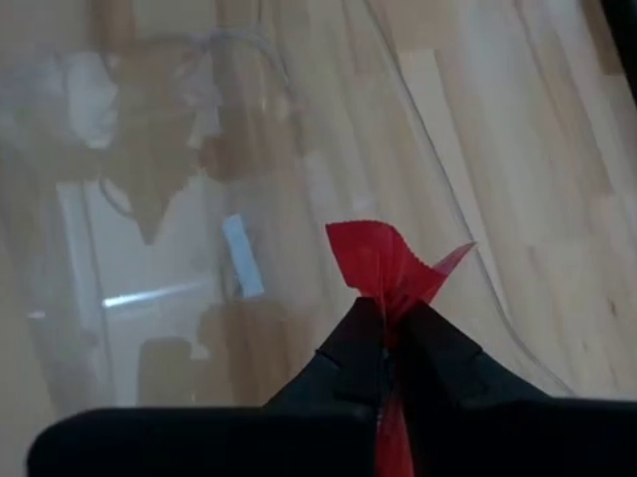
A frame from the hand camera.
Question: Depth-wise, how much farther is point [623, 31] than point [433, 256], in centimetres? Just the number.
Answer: 4.8

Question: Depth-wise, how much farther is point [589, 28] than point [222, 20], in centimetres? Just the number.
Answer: 4.4

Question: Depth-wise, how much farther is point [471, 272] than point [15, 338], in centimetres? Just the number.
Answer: 4.1

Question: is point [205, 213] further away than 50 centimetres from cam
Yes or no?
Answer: No

